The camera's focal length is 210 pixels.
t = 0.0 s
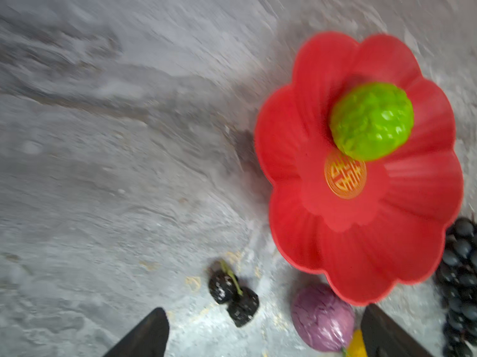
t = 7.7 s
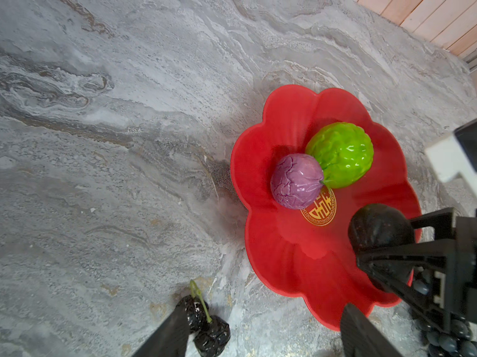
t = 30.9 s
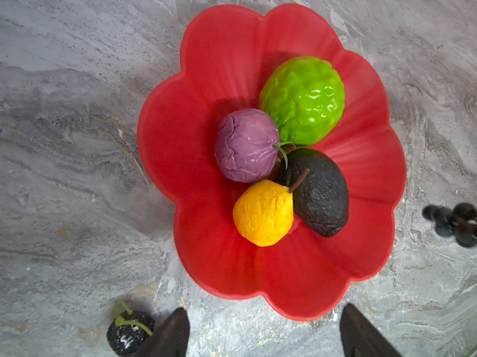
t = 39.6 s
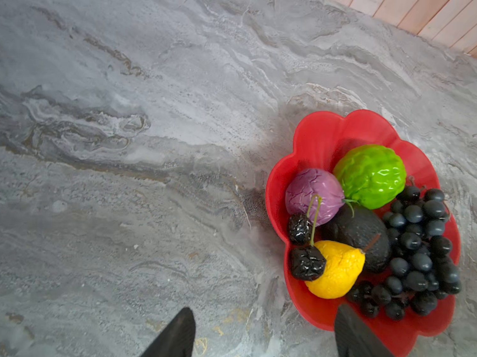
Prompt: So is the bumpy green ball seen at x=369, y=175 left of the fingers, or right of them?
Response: right

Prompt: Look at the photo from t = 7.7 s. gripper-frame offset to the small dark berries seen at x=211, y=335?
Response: left: 4.4 cm; down: 9.4 cm; forward: 5.2 cm

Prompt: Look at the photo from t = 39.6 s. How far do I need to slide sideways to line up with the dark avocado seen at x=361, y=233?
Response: right: 10.0 cm

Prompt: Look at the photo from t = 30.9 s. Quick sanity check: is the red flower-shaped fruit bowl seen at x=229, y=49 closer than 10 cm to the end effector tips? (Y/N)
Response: N

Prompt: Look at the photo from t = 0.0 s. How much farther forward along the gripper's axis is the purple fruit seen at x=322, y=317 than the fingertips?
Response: roughly 6.5 cm

